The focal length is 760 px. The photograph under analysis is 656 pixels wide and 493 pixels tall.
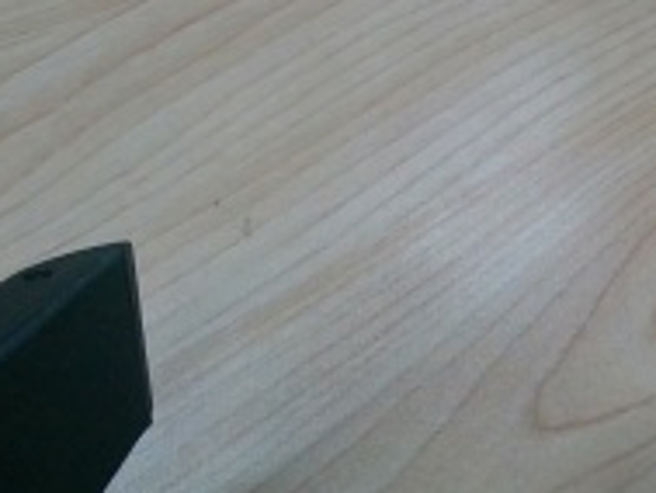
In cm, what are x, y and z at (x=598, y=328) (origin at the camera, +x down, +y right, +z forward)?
(1.4, 4.7, 12.7)

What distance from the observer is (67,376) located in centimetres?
7.7

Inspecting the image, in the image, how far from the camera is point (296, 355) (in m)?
0.128

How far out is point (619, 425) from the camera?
11.6 cm

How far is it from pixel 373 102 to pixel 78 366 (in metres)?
0.098

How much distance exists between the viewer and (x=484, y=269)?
135mm

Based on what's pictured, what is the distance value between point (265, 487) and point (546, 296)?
0.188 ft

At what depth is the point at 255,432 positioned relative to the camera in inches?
4.75

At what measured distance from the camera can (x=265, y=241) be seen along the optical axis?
0.464 feet

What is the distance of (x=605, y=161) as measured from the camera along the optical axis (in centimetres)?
14.8

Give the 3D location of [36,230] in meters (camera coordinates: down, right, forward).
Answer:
(-0.003, -0.052, 0.146)

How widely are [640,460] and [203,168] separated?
9.6 cm

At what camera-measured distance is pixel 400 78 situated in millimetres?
164

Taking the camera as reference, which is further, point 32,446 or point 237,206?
point 237,206

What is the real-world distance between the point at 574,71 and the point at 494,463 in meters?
0.093

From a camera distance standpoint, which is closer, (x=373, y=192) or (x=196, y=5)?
(x=373, y=192)

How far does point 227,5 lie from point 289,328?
88 mm

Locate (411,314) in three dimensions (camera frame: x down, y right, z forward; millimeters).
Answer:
(12, 15, 131)

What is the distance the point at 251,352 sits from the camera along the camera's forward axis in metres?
0.129

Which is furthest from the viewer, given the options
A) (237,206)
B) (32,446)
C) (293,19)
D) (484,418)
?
(293,19)

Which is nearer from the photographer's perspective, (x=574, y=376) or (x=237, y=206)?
(x=574, y=376)

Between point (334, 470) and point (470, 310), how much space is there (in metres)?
0.036

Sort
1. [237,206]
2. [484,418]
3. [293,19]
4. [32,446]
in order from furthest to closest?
[293,19] > [237,206] > [484,418] > [32,446]
